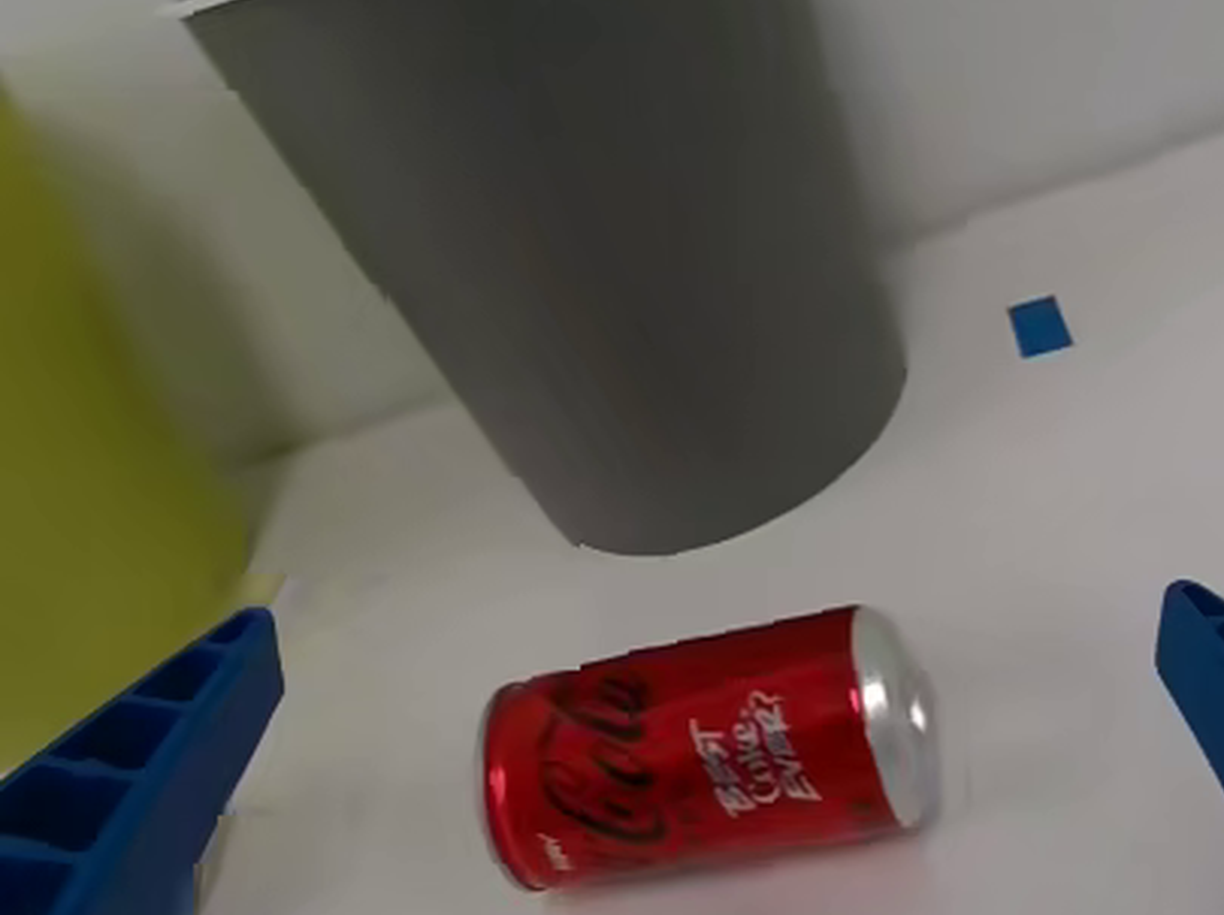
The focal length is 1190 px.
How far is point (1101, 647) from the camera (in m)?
0.313
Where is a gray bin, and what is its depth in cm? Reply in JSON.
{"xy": [575, 221], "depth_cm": 34.7}
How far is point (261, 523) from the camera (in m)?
0.545
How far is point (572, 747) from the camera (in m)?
0.284
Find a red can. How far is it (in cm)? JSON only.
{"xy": [711, 783], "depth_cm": 27.2}
